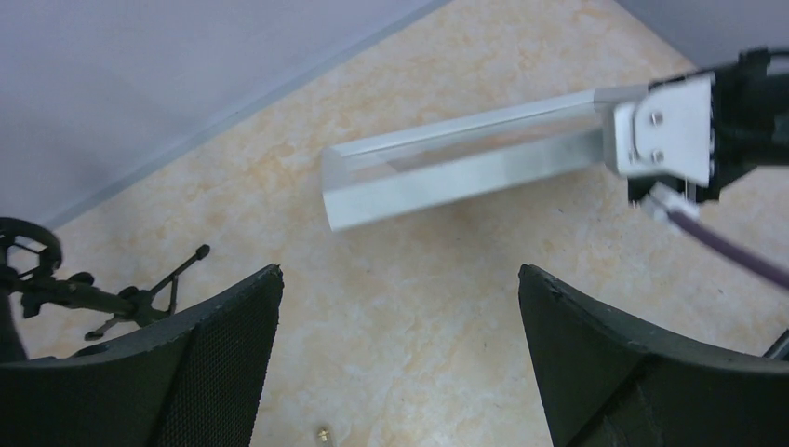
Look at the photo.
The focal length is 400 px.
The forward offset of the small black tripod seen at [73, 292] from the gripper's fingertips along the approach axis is 3 inches.
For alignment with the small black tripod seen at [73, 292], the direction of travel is left.
